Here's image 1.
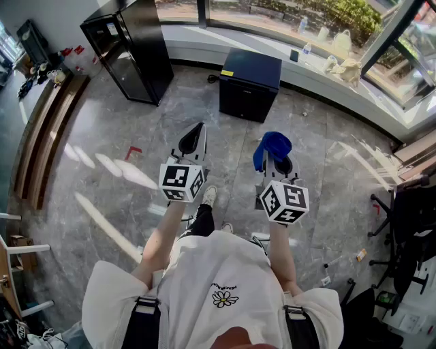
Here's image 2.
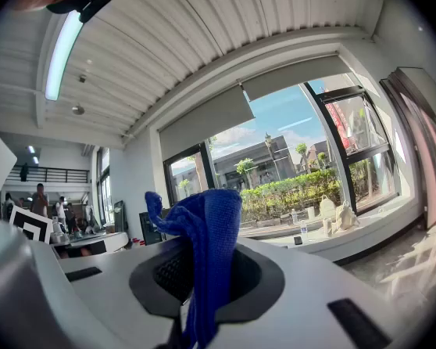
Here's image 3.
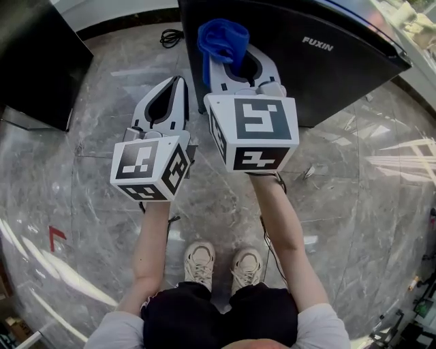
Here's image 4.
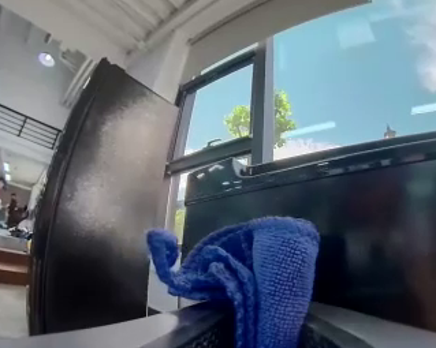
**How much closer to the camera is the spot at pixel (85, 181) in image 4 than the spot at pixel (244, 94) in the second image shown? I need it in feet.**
2.8 feet

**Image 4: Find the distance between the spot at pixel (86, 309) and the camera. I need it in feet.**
about 1.8 feet

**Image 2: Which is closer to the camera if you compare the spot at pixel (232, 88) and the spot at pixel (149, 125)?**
the spot at pixel (232, 88)

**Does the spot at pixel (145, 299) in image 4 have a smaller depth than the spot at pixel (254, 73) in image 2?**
yes

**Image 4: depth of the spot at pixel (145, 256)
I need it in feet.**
about 2.5 feet

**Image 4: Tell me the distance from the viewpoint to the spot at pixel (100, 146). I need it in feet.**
about 2.3 feet

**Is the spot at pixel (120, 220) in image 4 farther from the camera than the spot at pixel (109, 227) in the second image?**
no

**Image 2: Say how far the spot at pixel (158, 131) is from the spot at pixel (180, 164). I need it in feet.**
about 3.0 feet

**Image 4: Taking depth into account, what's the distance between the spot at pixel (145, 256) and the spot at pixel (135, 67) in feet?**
about 8.4 feet

